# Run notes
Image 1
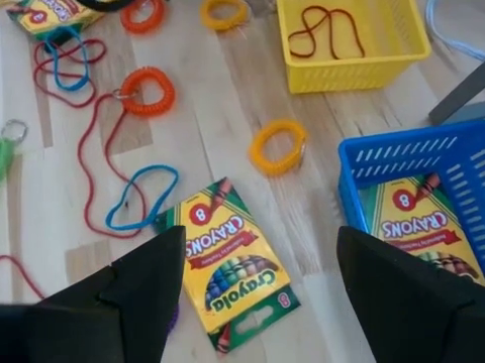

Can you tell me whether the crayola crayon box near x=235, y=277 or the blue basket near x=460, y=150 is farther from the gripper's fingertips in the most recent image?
the blue basket
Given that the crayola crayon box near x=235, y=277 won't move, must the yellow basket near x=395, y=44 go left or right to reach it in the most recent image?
left
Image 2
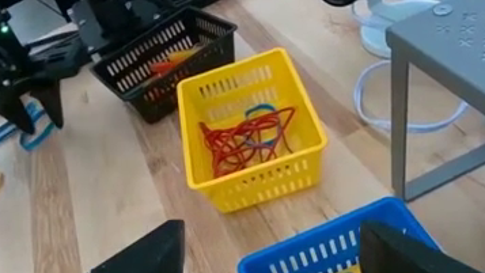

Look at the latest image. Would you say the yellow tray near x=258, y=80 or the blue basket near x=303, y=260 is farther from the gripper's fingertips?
the yellow tray
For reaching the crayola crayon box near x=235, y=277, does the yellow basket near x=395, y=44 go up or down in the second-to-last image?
down
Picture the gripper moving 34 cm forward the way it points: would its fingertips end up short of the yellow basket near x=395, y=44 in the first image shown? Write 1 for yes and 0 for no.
0
